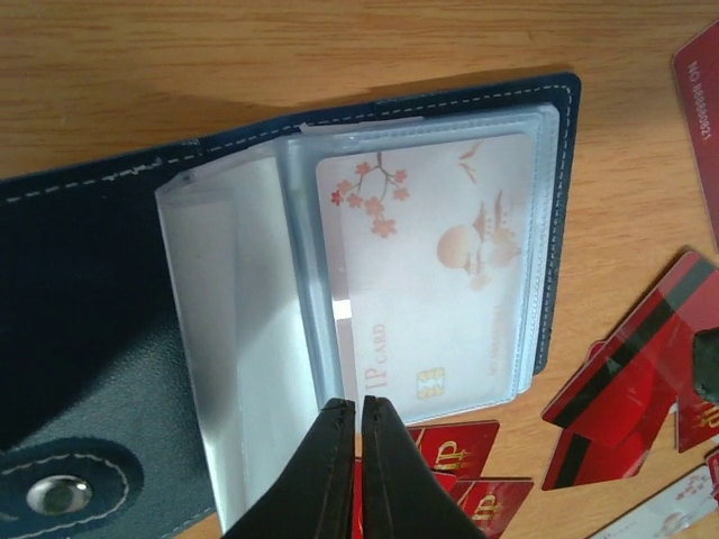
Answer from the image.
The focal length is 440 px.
Which is the closer of the two, point <494, 431> or point <552, 194>? Answer in a sentence.
Answer:
Between point <494, 431> and point <552, 194>, the one more in the foreground is point <552, 194>.
Find the depth of point <111, 36>. Answer in a sentence.
Answer:
From the viewpoint of this photo, point <111, 36> is 8.8 cm away.
Let me know the depth of point <312, 301>. Answer in a sentence.
Answer:
Measured from the camera, point <312, 301> is 11.6 cm away.
Point <443, 385> — depth? Answer in a sentence.
Answer:
The camera depth at point <443, 385> is 13.8 cm.
